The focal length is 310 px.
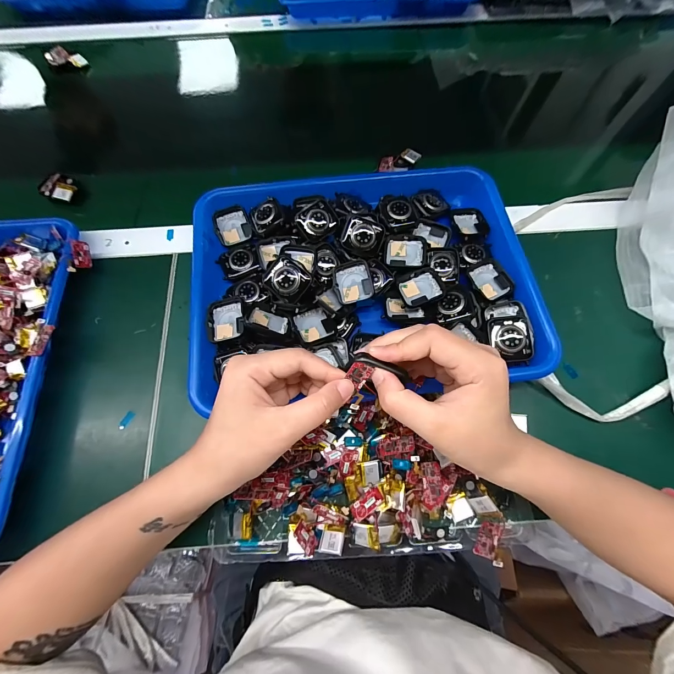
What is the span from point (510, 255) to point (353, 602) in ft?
1.268

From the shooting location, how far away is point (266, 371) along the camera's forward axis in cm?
19.4

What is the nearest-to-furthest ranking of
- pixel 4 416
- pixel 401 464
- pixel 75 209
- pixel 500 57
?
pixel 401 464, pixel 4 416, pixel 75 209, pixel 500 57

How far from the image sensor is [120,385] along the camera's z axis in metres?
0.308

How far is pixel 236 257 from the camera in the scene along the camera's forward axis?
12.44 inches

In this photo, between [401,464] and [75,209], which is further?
[75,209]

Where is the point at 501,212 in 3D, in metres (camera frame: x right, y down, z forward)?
(0.177, -0.134, 0.330)

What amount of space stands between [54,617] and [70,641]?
3.3 centimetres

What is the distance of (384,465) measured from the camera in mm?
260

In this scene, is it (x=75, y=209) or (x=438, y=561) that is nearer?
(x=438, y=561)

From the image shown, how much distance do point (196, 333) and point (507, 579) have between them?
2.371 feet

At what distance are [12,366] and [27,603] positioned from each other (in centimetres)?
21.6

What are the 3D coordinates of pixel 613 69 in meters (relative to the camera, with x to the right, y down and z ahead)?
(1.024, -0.989, 1.135)

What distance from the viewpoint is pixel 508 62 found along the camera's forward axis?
590 millimetres

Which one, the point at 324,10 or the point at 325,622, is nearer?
the point at 325,622

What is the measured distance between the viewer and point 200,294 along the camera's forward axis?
0.952 ft

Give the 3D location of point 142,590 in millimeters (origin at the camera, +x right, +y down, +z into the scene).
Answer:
(-430, 560, 677)

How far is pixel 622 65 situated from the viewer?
43.31 inches

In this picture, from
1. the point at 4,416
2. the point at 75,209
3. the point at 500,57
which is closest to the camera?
the point at 4,416

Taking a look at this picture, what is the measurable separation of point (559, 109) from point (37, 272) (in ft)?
6.258

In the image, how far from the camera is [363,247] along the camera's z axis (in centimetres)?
30.7

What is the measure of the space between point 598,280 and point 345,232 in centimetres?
28.4

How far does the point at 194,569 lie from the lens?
2.283ft
